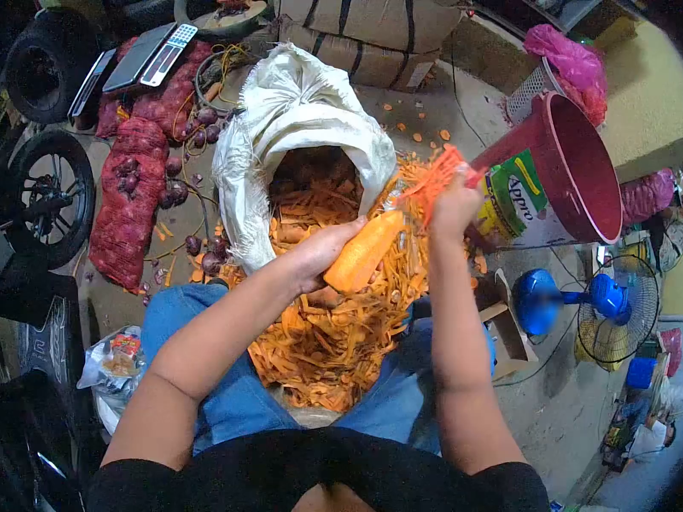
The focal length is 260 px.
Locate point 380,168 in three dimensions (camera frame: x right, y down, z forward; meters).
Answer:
(0.083, -0.185, 0.531)

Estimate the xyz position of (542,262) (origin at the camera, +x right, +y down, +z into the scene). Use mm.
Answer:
(921, 26, 942)

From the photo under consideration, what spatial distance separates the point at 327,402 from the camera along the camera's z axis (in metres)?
0.754

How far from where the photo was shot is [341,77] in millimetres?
508

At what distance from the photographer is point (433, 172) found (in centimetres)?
30.9

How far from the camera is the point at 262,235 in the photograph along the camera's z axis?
60.6 cm

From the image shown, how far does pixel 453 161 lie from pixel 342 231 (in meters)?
0.180

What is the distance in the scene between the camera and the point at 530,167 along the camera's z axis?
1.665ft

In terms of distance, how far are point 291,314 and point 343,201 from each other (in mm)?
321

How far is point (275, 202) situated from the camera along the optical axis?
0.700 meters

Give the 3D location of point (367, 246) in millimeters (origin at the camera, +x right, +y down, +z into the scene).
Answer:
(28, -10, 281)

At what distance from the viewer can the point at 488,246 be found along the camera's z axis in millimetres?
930

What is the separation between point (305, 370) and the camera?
608 millimetres

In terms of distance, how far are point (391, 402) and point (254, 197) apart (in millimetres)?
529

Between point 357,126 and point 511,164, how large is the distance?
1.432ft

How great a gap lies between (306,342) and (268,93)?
59.3 cm

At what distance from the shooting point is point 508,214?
2.188 ft
